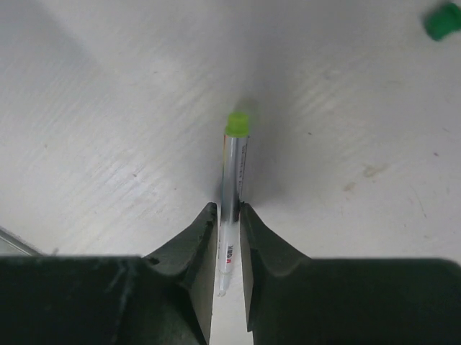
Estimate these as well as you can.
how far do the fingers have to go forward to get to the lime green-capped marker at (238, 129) Around 1.2 cm.
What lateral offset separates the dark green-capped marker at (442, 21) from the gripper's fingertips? 7.2 cm to the right.
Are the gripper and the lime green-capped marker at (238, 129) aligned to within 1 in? No.
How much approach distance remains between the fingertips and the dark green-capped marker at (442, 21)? Around 1.7 cm.
